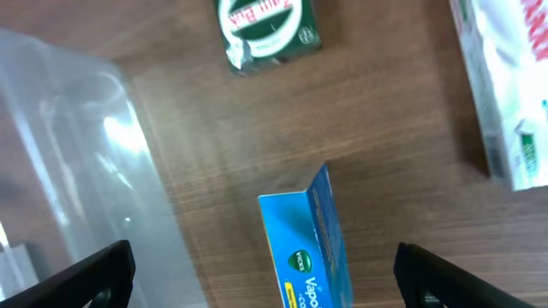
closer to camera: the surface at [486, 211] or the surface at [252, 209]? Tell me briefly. The closer one is the surface at [486, 211].
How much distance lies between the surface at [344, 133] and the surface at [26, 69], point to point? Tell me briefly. ~317 mm
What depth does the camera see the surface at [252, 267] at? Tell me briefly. The surface at [252, 267] sits about 238 mm away.
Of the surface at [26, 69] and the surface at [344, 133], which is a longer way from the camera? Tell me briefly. The surface at [26, 69] sits farther back.
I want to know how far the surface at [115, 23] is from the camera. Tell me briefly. I'd estimate 241 mm.
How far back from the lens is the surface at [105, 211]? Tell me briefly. Close to 275 mm.
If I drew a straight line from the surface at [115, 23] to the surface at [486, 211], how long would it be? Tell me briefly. Around 323 mm.
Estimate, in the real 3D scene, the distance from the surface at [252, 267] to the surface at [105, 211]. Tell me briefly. 158 mm or so.
